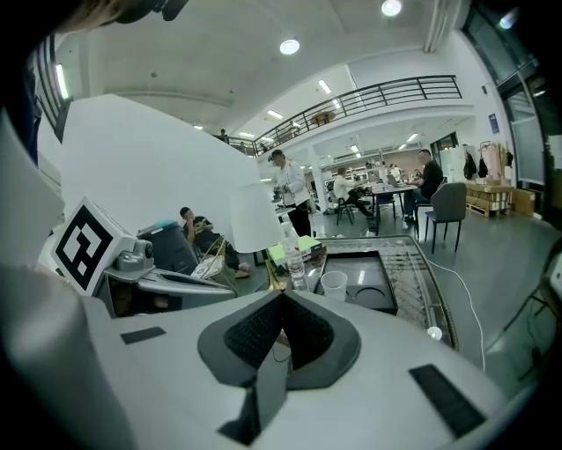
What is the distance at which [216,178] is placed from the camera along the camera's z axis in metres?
2.364

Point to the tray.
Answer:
(379, 265)

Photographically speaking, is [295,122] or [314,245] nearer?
[314,245]

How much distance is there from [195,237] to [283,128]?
14.926ft

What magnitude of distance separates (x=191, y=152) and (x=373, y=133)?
4710 mm

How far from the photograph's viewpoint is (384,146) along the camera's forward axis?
10.828 ft

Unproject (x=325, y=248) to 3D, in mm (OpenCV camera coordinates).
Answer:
(225, 121, 651)

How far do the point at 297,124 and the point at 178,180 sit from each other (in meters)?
4.283

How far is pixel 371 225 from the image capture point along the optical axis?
2227 mm

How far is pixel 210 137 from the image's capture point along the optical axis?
2.257 m

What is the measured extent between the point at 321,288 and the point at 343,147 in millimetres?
4816

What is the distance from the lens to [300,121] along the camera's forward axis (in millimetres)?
3949

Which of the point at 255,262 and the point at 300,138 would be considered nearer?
the point at 255,262

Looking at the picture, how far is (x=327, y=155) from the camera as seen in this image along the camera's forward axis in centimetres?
413.7

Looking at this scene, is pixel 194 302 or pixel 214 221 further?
pixel 214 221

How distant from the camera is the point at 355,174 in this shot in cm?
376.9

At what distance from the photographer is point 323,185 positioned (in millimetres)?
4013

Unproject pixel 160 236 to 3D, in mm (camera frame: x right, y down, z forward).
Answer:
(-1259, 121, 1118)
